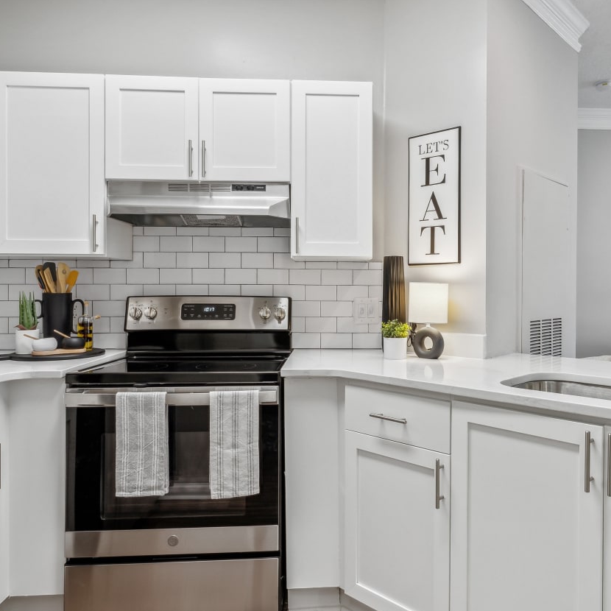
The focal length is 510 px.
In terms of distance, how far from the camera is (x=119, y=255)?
2336 millimetres

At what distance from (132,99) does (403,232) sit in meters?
1.35

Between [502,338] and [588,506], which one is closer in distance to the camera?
[588,506]

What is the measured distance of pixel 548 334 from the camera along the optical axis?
2598 millimetres

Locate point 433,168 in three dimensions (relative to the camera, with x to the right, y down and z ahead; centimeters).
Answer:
(59, -63, 232)

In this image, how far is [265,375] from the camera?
1.85 metres

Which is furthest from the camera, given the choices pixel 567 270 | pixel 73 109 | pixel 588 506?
pixel 567 270

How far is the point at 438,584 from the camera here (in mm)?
1608

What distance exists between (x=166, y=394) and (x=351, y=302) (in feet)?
3.53

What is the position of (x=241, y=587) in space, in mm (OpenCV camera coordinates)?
(-230, 1011, 1855)

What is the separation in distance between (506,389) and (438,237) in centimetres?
102

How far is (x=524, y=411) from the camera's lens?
141cm

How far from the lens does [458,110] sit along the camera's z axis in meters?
2.23

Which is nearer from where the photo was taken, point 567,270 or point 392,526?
point 392,526

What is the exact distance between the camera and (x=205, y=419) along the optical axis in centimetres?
183

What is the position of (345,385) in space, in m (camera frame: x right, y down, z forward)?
(0.15, 0.29, 1.87)

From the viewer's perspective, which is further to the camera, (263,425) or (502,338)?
(502,338)

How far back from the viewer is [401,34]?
243cm

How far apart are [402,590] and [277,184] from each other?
5.35ft

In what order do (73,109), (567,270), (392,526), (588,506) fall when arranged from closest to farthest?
(588,506) < (392,526) < (73,109) < (567,270)

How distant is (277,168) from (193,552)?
5.05 feet

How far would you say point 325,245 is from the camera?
2246mm

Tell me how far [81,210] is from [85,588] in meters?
1.46
